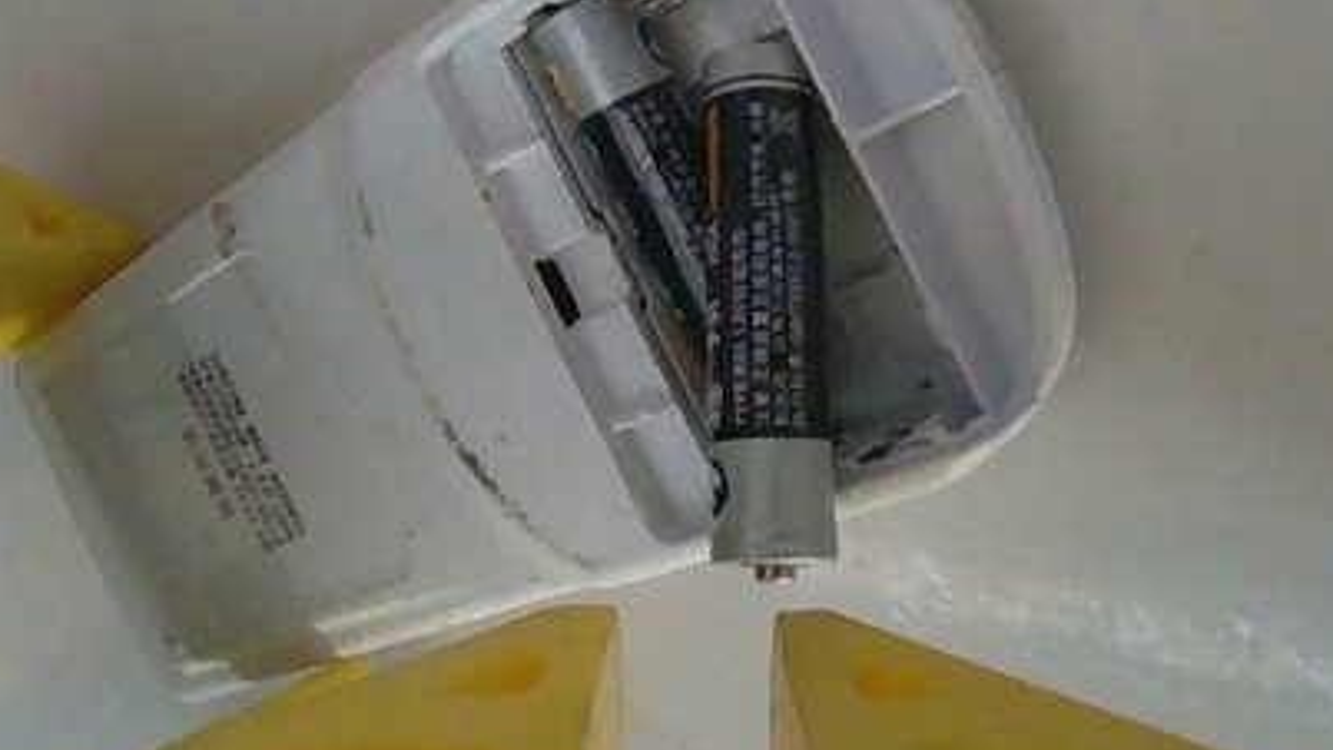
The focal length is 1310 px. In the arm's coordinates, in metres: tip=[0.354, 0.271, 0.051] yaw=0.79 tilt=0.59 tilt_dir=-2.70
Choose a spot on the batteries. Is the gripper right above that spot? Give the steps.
Batteries: at (605, 121)
Spot straight below the gripper: (788, 581)
Offset right in the picture ≈ -0.022 m
Offset up in the picture ≈ 0.034 m
Picture right, in the arm's axes = (cos(yaw), sin(yaw)) = (cos(0.79), sin(0.79)) = (0.704, 0.710)
Picture up, in the arm's axes = (-sin(yaw), cos(yaw)) = (-0.710, 0.704)
Move = offset right * picture right + offset up * picture up = -0.022 * (0.704, 0.710) + 0.034 * (-0.710, 0.704) = (-0.040, 0.008) m
Target = tip + move = (0.354, 0.271) + (-0.040, 0.008) = (0.314, 0.279) m
Distance to move = sqrt((-0.040)^2 + 0.008^2) = 0.041 m
Lined up (within 0.02 m)? 0.041 >= 0.02, so no
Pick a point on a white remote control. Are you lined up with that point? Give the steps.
White remote control: at (339, 403)
Spot straight below the gripper: (788, 581)
Offset right in the picture ≈ -0.057 m
Offset up in the picture ≈ -0.001 m
Picture right, in the arm's axes = (cos(yaw), sin(yaw)) = (cos(0.79), sin(0.79)) = (0.704, 0.710)
Picture up, in the arm's axes = (-sin(yaw), cos(yaw)) = (-0.710, 0.704)
Move = offset right * picture right + offset up * picture up = -0.057 * (0.704, 0.710) + (-0.001) * (-0.710, 0.704) = (-0.039, -0.041) m
Target = tip + move = (0.354, 0.271) + (-0.039, -0.041) = (0.315, 0.230) m
Distance to move = sqrt((-0.039)^2 + (-0.041)^2) = 0.057 m
Lined up (within 0.02 m)? 0.057 >= 0.02, so no
